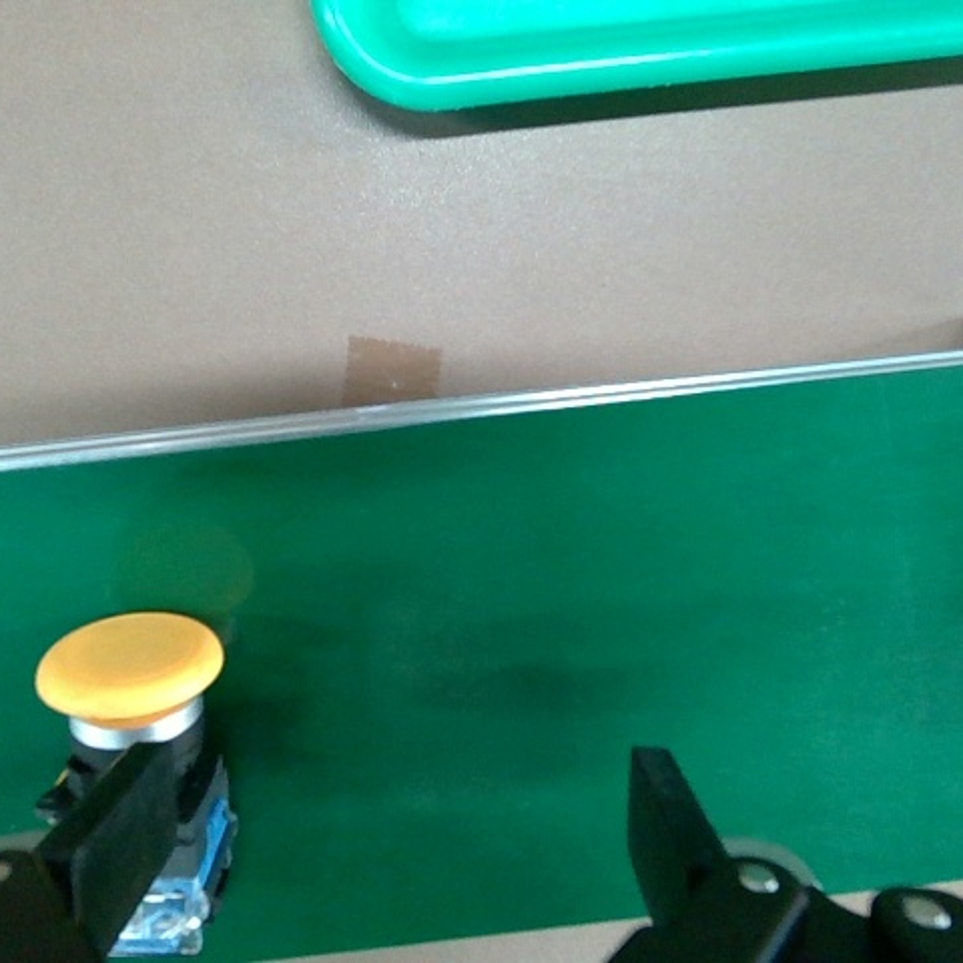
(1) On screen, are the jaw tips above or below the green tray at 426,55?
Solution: below
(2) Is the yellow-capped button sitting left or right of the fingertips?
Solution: left
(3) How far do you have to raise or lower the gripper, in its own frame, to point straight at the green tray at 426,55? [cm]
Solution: up by 17.0
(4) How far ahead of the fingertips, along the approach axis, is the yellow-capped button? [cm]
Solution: 1.0
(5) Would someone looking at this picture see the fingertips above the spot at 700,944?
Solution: yes
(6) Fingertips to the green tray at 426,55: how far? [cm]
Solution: 18.2
